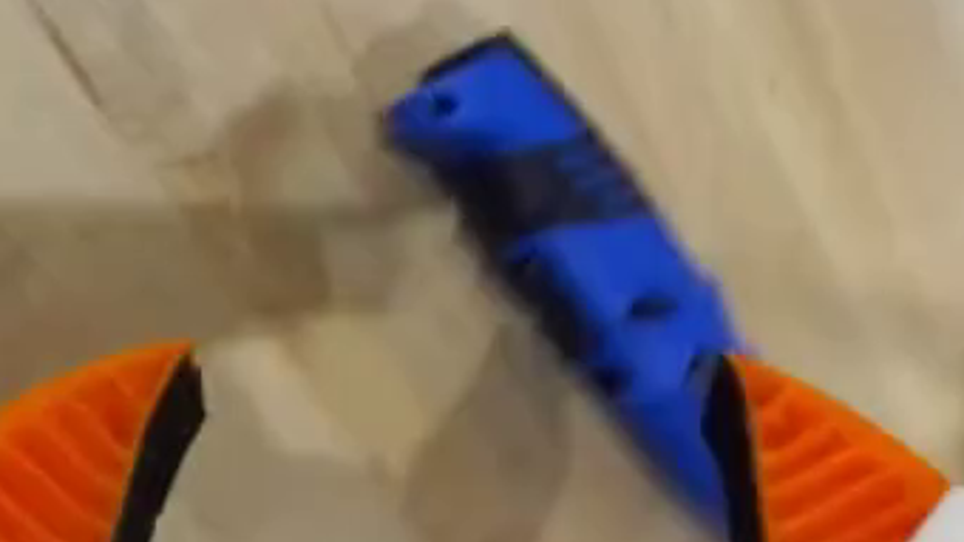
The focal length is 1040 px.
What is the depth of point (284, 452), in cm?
29.1
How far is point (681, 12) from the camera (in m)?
0.344
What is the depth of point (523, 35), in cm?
31.8
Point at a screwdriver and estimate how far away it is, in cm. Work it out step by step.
Position in the image: (571, 259)
Edge pixels: (539, 323), (665, 221)
Apparent size = sqrt((665 - 539)**2 + (323 - 221)**2) = 162 px
Real size ~ 4.6 cm
Distance = focal length * real size / apparent size = 1040 * 4.6 / 162 = 29.5 cm
